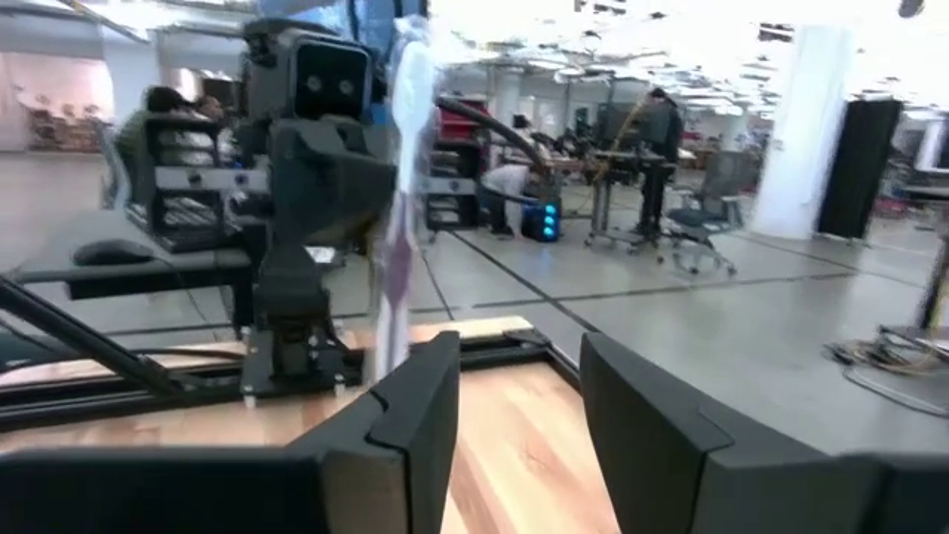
In this image, the toothbrush sits on the gripper's left.
Looking down the gripper's axis, the fingertips are behind the toothbrush by 8.4 cm.
From the hand camera's perspective, the toothbrush is offset from the gripper centerline by 5.4 cm up.
